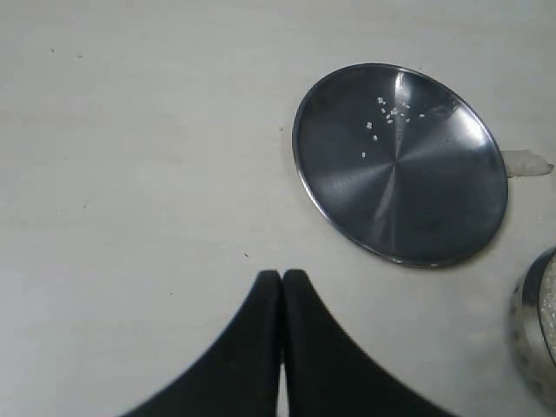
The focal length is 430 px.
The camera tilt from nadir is 27°.
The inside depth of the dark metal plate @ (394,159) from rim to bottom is 13mm.
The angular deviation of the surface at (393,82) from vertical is 70°.
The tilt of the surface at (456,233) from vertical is 82°.
